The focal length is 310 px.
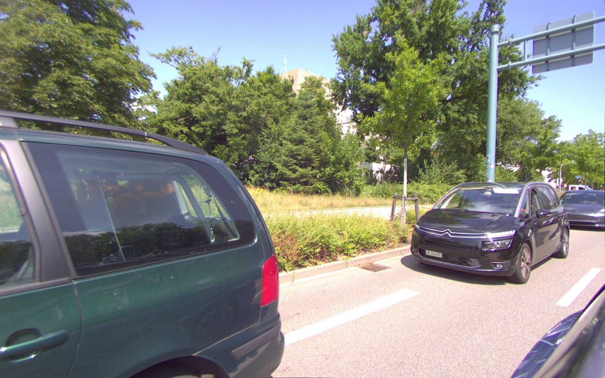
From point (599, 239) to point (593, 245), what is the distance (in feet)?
4.42

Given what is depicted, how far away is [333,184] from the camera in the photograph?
19889 mm

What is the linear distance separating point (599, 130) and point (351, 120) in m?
78.9

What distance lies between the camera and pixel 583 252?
7.25 meters

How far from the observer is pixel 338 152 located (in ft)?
61.3

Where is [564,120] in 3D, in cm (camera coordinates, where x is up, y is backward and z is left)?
(703, -3497, -2970)

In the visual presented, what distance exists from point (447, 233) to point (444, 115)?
797 inches

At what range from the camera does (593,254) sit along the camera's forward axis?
690 centimetres

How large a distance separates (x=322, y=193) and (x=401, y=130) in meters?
10.4

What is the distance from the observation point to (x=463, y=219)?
17.0 feet

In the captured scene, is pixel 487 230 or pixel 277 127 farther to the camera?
pixel 277 127

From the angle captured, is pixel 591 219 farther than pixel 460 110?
No

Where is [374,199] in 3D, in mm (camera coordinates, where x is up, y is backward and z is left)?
(-773, -18228, -4442)

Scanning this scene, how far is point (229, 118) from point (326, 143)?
732 centimetres

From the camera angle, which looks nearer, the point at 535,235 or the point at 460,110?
the point at 535,235

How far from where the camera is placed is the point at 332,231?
637 centimetres

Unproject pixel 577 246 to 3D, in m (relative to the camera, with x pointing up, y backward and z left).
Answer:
(-1.45, -7.69, -6.87)

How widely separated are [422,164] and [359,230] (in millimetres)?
22052

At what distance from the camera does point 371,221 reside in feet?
25.5

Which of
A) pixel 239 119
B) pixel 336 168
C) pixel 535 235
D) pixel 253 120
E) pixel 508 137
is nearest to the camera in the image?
pixel 535 235

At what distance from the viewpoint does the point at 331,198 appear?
1685 cm

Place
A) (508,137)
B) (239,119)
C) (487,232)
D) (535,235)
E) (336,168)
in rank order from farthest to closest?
(508,137), (239,119), (336,168), (535,235), (487,232)

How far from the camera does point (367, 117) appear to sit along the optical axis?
8.62 meters
